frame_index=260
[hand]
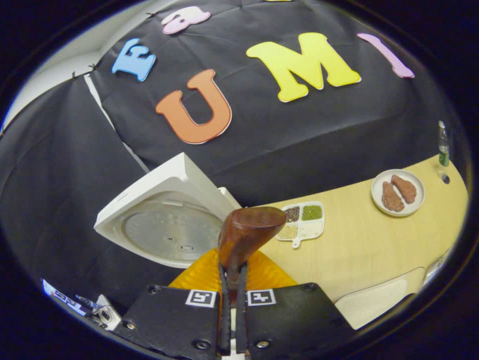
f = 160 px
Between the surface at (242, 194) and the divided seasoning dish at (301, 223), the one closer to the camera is the divided seasoning dish at (301, 223).
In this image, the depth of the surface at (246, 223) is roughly 3 in.
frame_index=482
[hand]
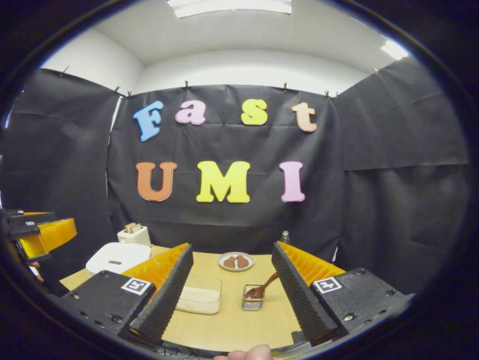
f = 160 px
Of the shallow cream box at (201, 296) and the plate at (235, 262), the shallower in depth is the shallow cream box.
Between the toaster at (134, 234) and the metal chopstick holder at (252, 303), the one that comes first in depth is the metal chopstick holder.
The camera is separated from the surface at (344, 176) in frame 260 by 22 in.
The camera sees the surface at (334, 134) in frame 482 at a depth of 47 in.
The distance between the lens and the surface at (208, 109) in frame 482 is 45 in.
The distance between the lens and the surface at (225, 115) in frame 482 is 45 in.
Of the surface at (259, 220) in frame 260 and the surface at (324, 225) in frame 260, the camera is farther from the surface at (324, 225) in frame 260.
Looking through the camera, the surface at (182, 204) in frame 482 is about 41 in away.
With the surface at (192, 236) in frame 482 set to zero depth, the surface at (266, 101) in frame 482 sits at 8 in.
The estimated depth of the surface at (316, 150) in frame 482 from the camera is 45 in.
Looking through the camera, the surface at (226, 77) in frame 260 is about 19 in away.
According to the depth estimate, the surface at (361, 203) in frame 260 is 16 in from the camera.
